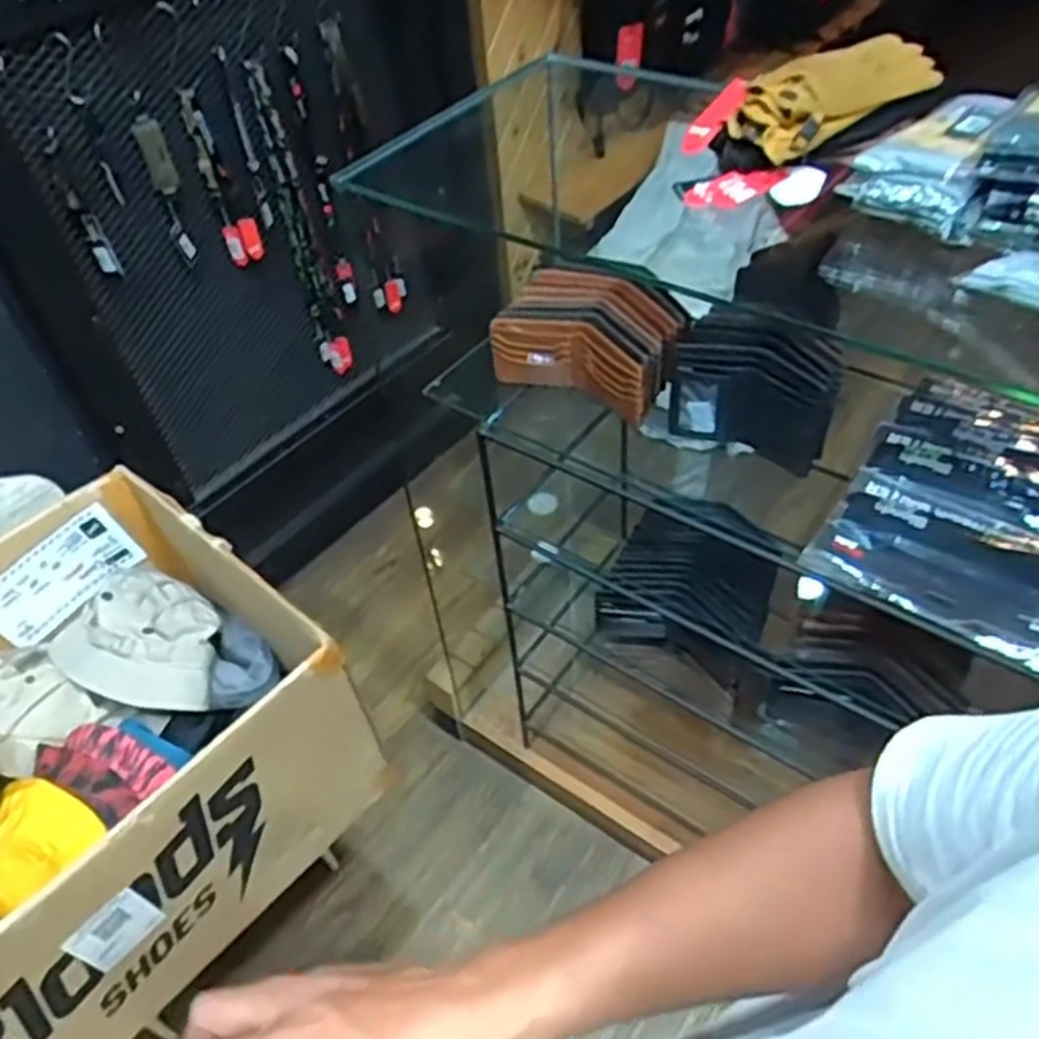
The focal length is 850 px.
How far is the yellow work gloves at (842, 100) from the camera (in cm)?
79.0
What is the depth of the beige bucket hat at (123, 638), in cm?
113.4
